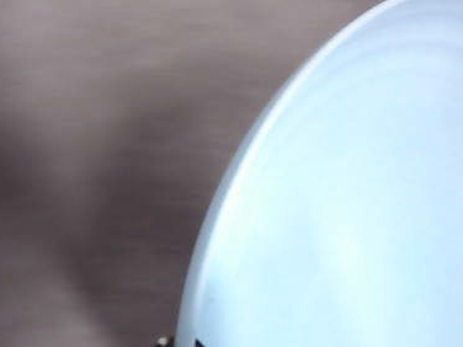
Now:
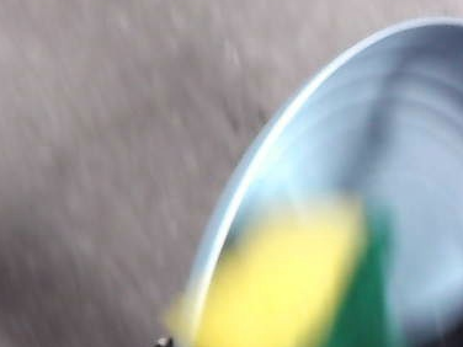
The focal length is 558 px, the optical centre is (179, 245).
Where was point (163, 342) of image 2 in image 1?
on the gripper
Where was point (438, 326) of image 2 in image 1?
out of view
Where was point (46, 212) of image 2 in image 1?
hidden
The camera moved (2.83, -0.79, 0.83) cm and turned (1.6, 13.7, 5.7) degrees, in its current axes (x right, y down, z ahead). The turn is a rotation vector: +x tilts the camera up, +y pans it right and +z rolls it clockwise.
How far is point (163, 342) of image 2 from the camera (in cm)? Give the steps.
In image 1: it moves with the camera, so can't triangulate
Depth ≈ 12.9 cm
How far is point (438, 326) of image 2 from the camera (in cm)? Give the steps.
In image 1: out of view, so can't triangulate
Depth ≈ 18.9 cm
